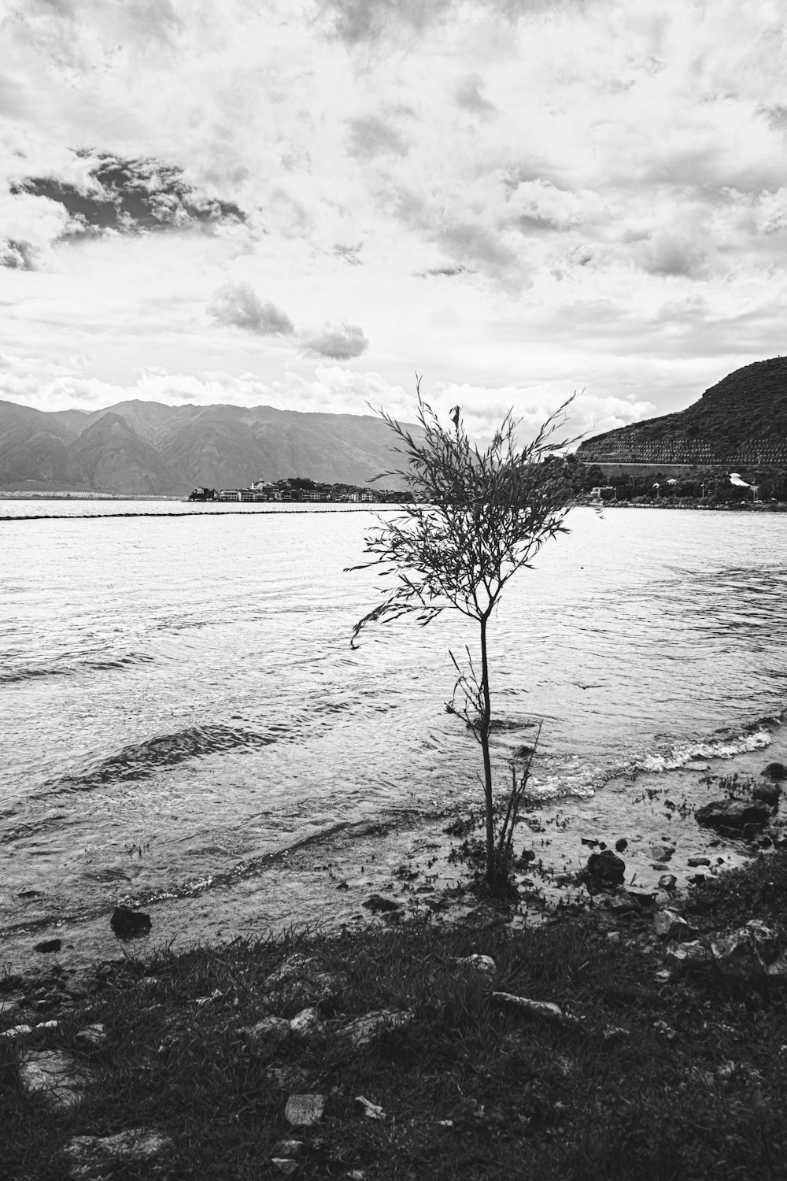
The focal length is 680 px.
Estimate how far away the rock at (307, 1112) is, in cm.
614.5
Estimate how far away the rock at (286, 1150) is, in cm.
576.2
